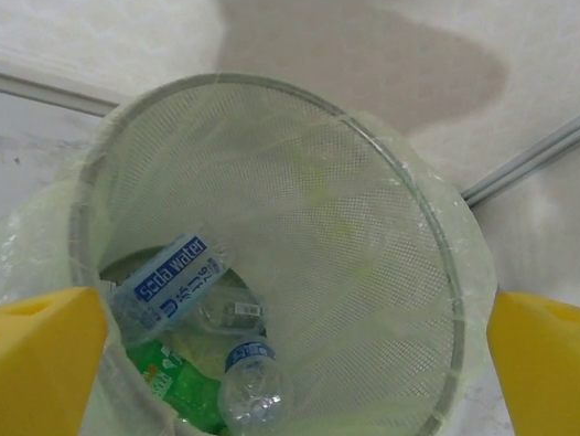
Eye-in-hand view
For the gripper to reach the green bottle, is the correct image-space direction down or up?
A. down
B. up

A. down

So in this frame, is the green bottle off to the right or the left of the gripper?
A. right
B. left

B. left

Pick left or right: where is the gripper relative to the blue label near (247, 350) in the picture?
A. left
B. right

B. right

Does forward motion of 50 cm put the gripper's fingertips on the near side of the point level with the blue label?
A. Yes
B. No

B. No

